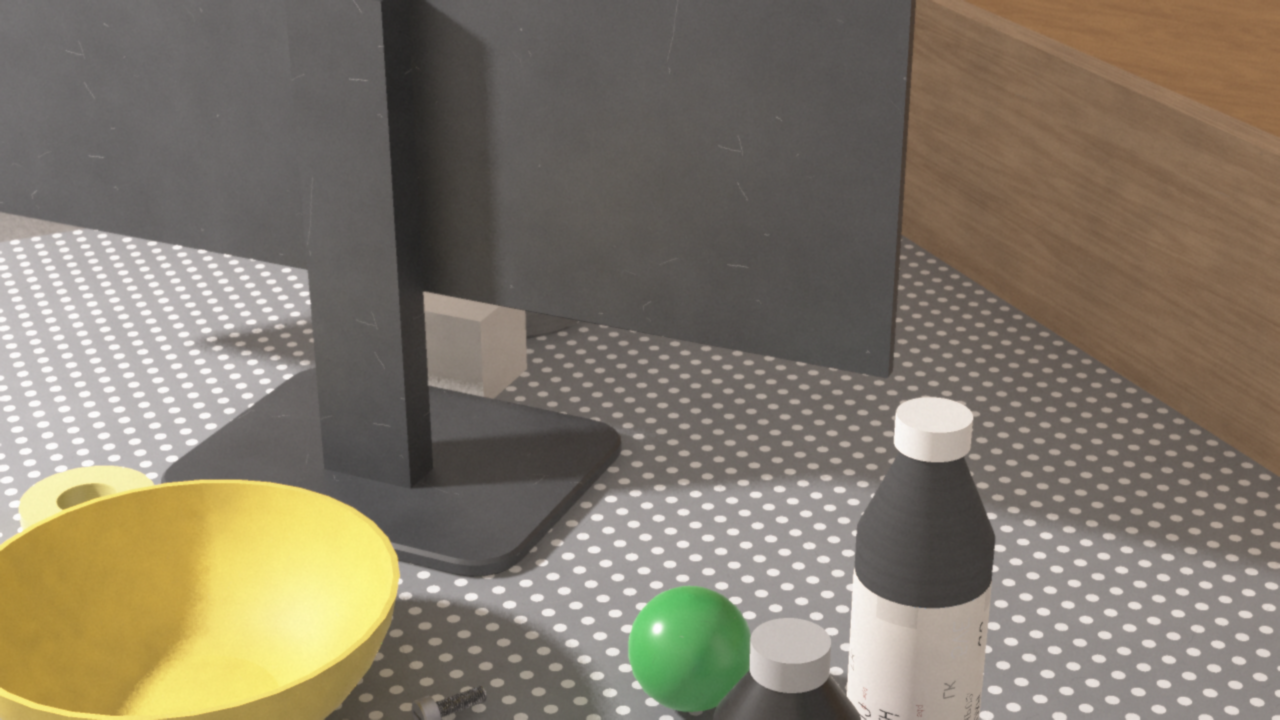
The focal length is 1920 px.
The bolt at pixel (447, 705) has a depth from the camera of 869 mm.
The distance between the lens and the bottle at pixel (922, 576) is 759 mm.
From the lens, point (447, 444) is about 1091 mm away.
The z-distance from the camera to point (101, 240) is 1391 mm.
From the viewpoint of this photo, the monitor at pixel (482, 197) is 982 mm away.
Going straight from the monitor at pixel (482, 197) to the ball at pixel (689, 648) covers 269 mm.
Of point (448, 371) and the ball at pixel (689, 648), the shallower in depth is the ball at pixel (689, 648).
